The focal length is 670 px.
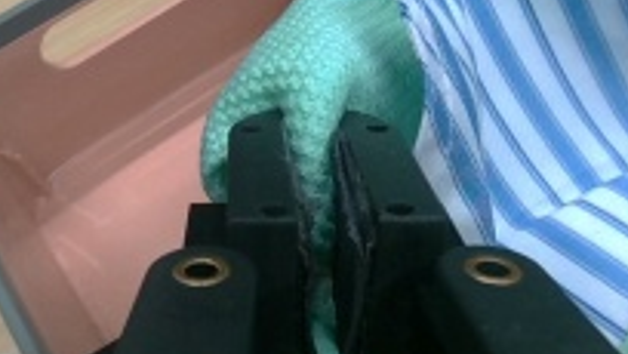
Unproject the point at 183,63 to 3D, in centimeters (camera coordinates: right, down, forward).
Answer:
(-6.4, -5.5, 32.1)

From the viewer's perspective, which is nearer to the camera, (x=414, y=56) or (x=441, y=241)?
(x=441, y=241)

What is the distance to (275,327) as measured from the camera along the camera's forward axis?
0.087m

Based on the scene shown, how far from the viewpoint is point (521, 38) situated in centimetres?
12.0

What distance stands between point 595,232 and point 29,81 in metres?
0.237

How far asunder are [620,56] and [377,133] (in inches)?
1.87

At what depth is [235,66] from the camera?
336 millimetres

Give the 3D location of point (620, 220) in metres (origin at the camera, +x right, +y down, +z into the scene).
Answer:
(0.048, 0.007, 0.109)

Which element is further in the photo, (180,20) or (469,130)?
(180,20)

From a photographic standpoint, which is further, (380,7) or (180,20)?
(180,20)

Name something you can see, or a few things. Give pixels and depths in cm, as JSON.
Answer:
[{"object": "blue-striped cloth", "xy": [626, 100], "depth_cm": 12.1}, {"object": "pink bin", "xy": [72, 164], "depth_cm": 31.2}, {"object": "green waffle towel", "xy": [334, 41], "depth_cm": 11.6}]

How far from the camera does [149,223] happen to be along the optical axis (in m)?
0.297

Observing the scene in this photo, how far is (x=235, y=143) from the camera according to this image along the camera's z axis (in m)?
0.103

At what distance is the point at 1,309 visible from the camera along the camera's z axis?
190mm

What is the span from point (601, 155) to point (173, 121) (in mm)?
236

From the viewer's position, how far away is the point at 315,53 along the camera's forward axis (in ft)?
0.371

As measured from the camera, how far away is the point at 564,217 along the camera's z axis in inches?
4.46

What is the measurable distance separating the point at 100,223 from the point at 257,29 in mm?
124
